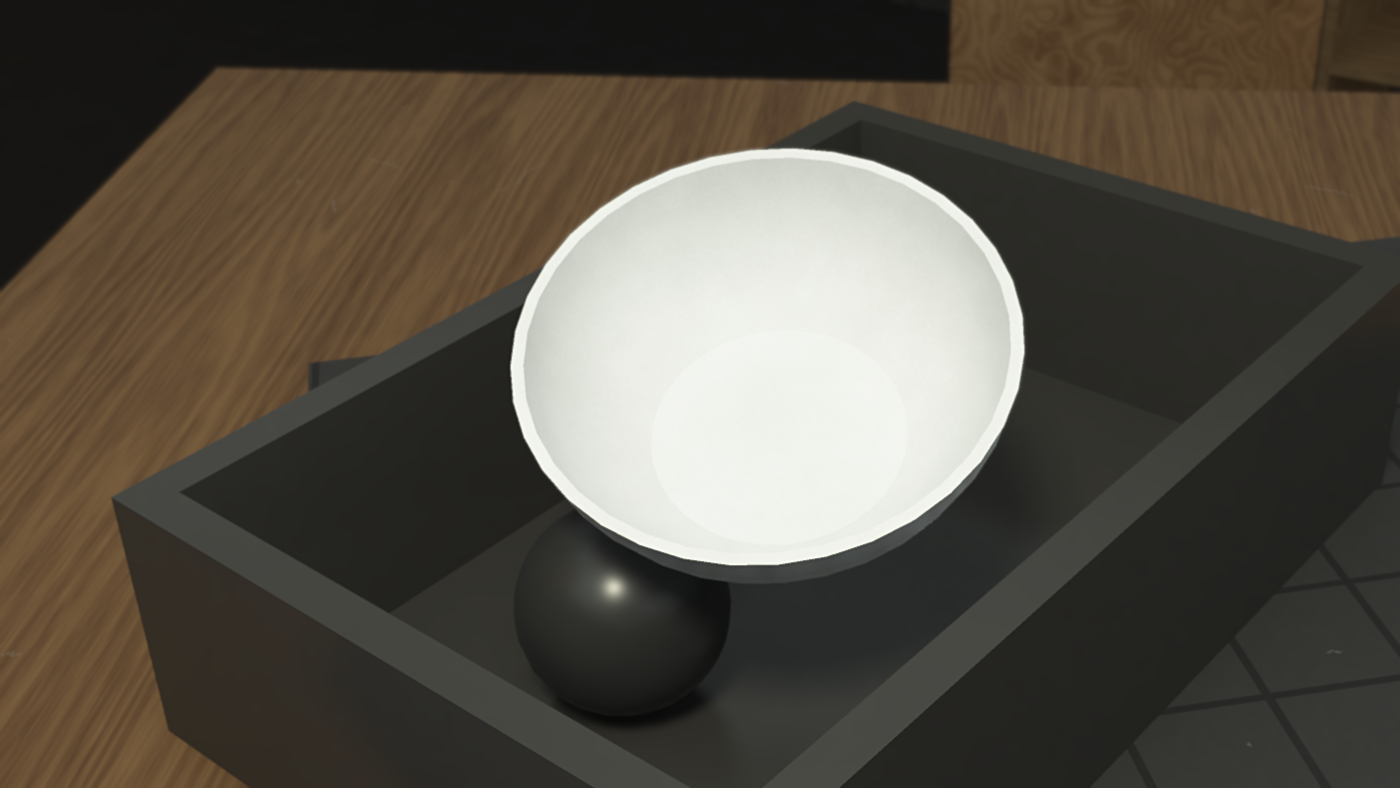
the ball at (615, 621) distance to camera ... 463 mm
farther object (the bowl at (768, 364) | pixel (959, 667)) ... The bowl at (768, 364)
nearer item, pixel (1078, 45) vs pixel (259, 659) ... Pixel (259, 659)
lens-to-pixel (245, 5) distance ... 3288 mm
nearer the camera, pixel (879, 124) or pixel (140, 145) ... Pixel (879, 124)
